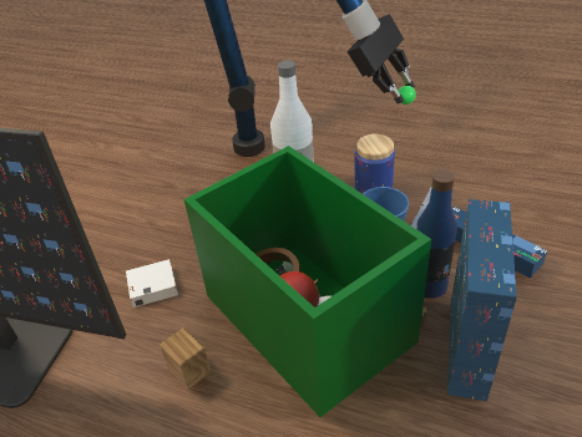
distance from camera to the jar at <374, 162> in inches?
43.2
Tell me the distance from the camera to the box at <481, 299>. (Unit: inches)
27.5
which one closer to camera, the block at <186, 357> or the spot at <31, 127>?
block at <186, 357>
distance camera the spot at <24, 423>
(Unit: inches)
33.2
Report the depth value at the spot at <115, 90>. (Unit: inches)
63.2
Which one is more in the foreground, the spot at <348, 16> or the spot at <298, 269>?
spot at <298, 269>
